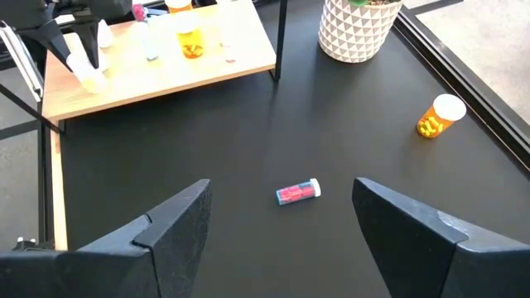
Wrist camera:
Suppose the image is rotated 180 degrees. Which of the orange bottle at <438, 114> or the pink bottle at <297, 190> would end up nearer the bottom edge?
the orange bottle

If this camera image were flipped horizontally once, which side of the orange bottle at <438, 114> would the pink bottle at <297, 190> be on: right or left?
right

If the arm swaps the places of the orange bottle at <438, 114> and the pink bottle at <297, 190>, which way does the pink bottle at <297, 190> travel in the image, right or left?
right

